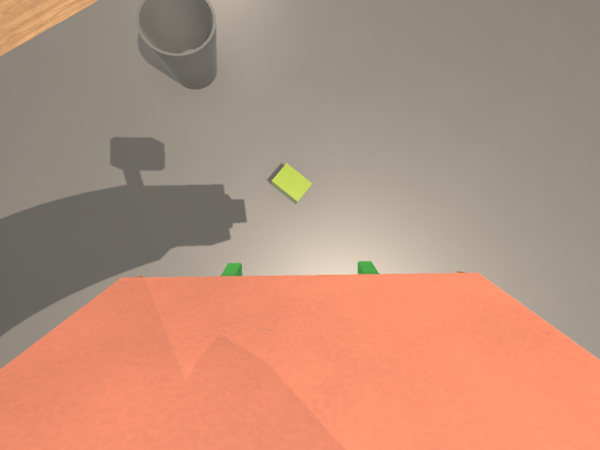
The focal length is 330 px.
**Question:** Tell me which of the point at 572,93 and the block at 291,184 sits nearer to the lens.
(a) the point at 572,93
(b) the block at 291,184
**Answer:** (b) the block at 291,184

**Question:** Tell me which of the point at 502,144 and the point at 129,272 sits nearer to the lens.
(a) the point at 502,144
(b) the point at 129,272
**Answer:** (b) the point at 129,272

**Question:** Tell me which of the point at 327,154 and the point at 9,21 sits nearer to the lens.
(a) the point at 9,21
(b) the point at 327,154
**Answer:** (b) the point at 327,154

